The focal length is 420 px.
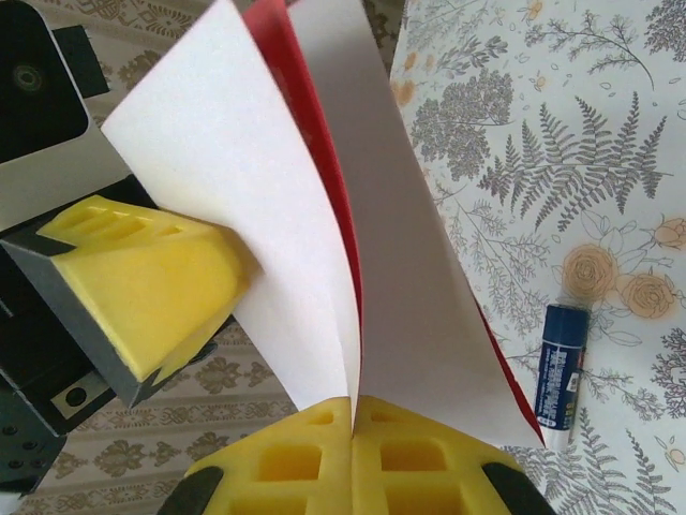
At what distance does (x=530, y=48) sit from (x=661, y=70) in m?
0.118

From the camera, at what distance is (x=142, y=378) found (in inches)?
3.56

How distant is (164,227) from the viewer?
9.6 cm

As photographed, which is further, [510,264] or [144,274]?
[510,264]

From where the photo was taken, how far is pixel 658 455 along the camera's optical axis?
241mm

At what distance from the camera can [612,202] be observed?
276mm

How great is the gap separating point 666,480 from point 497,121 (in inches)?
11.41

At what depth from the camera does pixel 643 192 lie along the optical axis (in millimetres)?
259

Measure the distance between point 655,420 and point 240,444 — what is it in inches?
10.73

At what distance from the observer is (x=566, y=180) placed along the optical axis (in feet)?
1.014

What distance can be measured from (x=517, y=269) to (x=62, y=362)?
1.030 ft

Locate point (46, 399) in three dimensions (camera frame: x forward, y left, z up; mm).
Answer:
(134, 97, -46)

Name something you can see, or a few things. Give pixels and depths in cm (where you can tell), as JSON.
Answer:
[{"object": "folded letter", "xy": [247, 193]}, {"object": "glue stick", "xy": [560, 365], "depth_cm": 27.8}]

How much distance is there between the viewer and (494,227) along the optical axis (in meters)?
0.371

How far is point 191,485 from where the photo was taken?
0.059 metres

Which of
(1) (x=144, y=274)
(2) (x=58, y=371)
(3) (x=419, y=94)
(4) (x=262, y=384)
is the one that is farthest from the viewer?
(4) (x=262, y=384)

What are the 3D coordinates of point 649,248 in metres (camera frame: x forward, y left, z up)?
(0.254, -0.186, 0.005)

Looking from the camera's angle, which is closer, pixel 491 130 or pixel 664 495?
pixel 664 495
